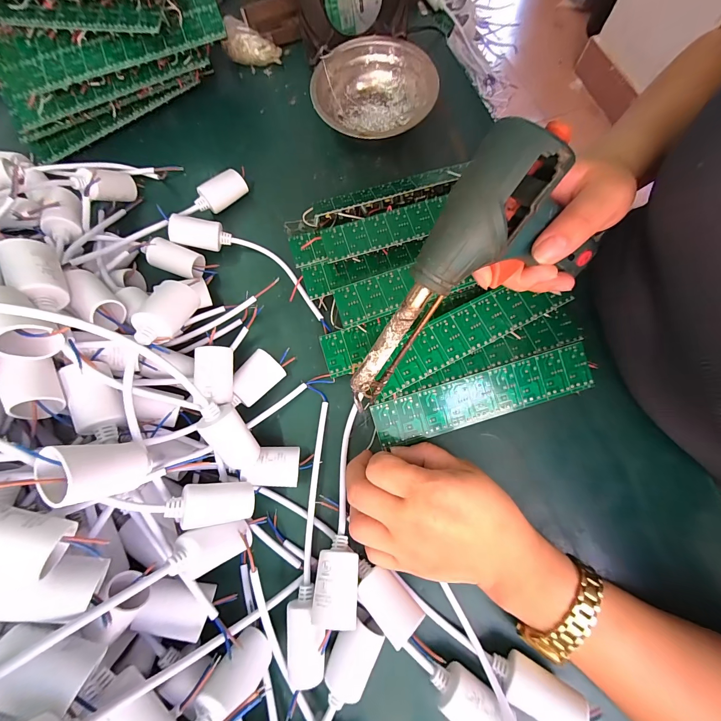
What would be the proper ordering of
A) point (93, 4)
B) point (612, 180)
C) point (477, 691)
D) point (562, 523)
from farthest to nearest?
point (93, 4) → point (562, 523) → point (477, 691) → point (612, 180)

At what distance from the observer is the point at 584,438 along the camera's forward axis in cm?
26.4

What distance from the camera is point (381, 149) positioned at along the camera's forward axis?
355 millimetres

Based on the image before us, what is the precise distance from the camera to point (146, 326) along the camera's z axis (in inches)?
8.81

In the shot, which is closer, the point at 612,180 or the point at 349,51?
the point at 612,180

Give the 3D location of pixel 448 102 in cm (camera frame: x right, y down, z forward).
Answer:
(9.7, -28.5, 35.5)

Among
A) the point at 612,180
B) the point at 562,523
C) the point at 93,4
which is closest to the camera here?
the point at 612,180

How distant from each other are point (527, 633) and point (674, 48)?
6.428 ft

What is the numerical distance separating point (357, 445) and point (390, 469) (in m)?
0.059

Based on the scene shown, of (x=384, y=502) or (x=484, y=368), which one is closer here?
(x=384, y=502)

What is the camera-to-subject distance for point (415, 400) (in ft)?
0.867

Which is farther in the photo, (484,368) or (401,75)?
(401,75)

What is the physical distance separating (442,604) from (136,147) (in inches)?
21.82

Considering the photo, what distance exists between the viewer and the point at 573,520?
0.251 metres

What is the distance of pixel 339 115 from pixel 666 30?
168.5 centimetres

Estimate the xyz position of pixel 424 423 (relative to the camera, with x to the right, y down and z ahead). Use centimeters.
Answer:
(5.3, 5.2, 26.4)

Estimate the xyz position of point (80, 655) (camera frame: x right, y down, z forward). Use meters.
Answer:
(-0.138, 0.145, 0.158)

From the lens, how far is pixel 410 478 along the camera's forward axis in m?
0.212

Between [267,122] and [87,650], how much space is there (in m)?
0.480

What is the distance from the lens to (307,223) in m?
0.337

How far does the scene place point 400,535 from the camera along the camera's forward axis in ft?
0.691

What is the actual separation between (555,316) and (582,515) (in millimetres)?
162

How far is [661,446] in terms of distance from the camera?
0.870 ft
